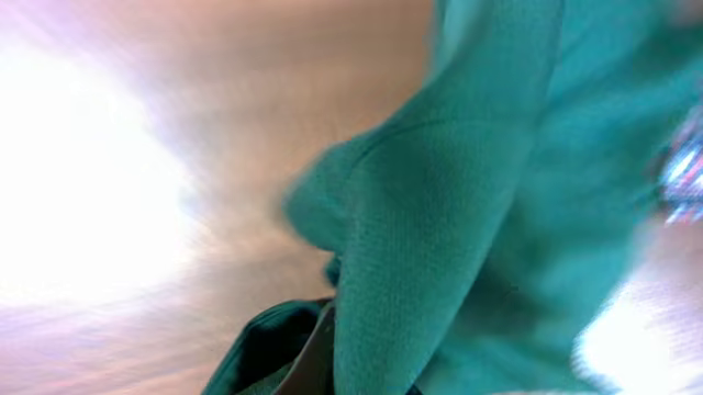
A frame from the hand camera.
[INFO] L/R of the green garment at column 519, row 240 w.r.t. gripper: right
[INFO] remaining TCP advance to the green garment at column 519, row 240: 225 mm
